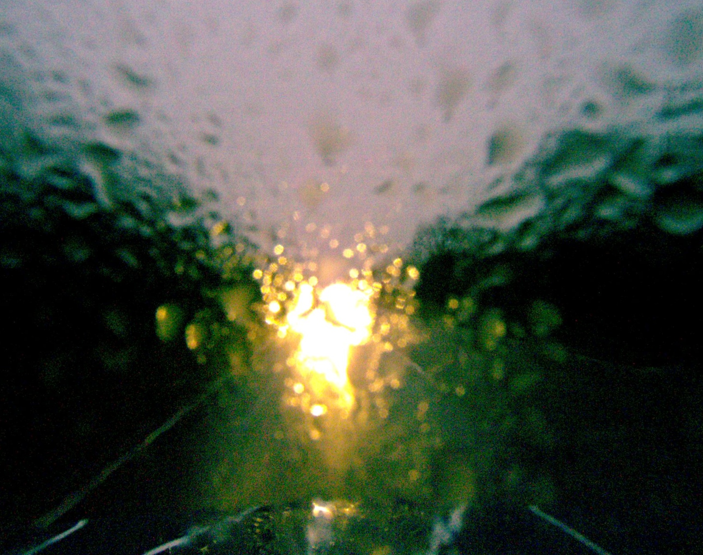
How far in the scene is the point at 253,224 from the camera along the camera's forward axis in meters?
41.0

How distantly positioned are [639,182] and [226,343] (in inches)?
660

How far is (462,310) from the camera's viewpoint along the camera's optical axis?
2902cm

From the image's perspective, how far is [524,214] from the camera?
21.7 metres

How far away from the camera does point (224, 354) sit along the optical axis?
12124mm

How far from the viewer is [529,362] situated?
950 centimetres

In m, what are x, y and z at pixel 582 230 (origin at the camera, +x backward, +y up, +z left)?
(-16.91, 1.82, -9.10)

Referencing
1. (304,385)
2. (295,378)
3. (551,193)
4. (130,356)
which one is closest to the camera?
(304,385)

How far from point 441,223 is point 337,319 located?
84.9 feet

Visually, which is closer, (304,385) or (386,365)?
(304,385)

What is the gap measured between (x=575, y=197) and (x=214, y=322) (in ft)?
67.0

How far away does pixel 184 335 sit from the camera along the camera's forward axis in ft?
63.7

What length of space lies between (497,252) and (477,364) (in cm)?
1980

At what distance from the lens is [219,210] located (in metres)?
41.7

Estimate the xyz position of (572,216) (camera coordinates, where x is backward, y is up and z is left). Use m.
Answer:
(-20.90, 2.92, -10.75)

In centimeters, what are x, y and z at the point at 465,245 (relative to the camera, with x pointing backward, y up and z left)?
(-3375, 249, -905)

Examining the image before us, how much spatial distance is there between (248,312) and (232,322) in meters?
5.30

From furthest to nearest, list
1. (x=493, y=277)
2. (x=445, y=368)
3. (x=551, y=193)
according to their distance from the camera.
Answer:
(x=493, y=277)
(x=551, y=193)
(x=445, y=368)

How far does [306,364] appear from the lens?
9.75 meters

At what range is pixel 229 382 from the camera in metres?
8.06

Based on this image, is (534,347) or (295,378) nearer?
(295,378)

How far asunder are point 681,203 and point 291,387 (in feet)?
46.6

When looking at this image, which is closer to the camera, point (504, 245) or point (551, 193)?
point (551, 193)
